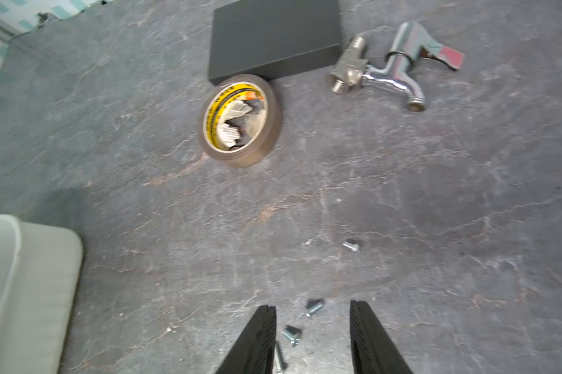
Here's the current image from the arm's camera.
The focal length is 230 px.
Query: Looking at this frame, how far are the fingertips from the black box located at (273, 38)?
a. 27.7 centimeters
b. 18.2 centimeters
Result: a.
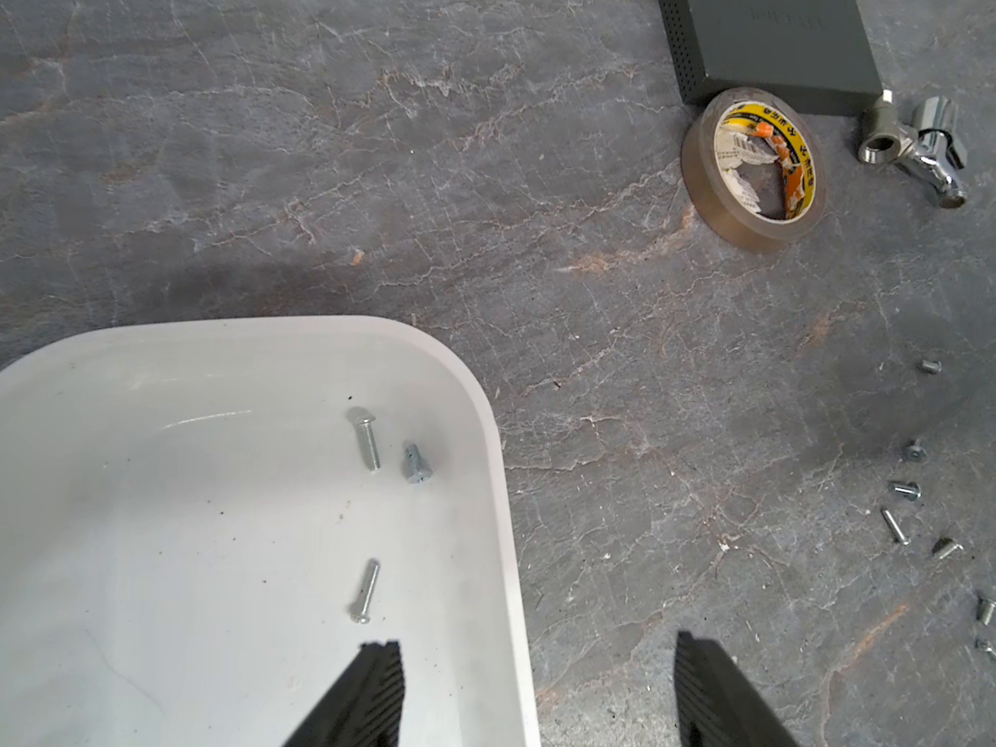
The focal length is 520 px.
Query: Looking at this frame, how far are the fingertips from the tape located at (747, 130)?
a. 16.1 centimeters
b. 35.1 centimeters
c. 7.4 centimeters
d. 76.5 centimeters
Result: b.
